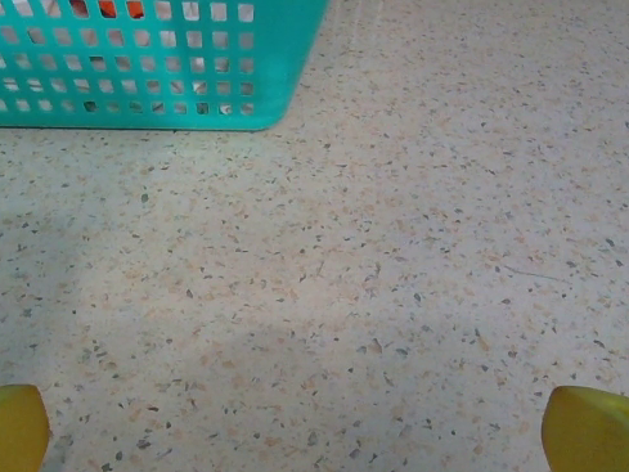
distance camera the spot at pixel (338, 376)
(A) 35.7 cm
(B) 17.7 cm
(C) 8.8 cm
B
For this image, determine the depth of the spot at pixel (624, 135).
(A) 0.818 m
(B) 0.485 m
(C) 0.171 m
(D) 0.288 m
D
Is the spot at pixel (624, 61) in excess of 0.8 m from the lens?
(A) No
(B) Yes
A
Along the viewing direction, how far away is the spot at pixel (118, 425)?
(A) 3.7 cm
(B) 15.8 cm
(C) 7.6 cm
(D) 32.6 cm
B
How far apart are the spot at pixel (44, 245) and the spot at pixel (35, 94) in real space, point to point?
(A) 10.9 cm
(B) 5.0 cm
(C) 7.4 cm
C
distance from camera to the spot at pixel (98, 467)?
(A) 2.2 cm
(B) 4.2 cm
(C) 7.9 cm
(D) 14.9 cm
D
